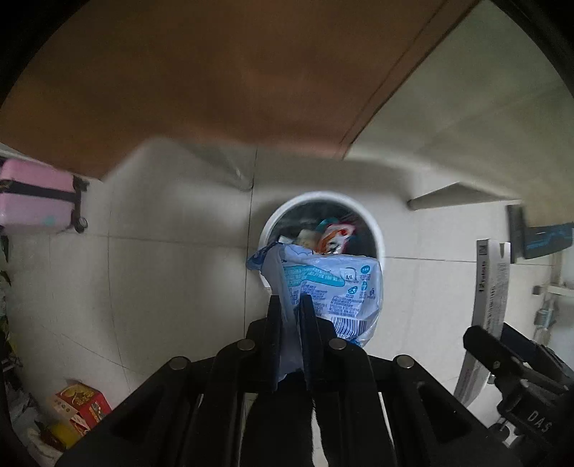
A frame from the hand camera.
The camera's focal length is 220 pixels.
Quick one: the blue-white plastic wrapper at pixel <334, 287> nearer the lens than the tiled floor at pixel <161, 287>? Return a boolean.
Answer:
True
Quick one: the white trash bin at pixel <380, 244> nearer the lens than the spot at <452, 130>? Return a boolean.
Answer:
False
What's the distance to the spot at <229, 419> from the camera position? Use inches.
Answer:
Depth: 1.7 inches.
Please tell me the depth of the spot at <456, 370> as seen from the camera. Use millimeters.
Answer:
That's 721 millimeters.
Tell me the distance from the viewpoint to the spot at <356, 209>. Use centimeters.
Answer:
About 40.2 centimeters.
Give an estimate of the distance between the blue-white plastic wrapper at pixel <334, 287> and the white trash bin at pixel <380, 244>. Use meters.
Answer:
Roughly 0.317 meters.
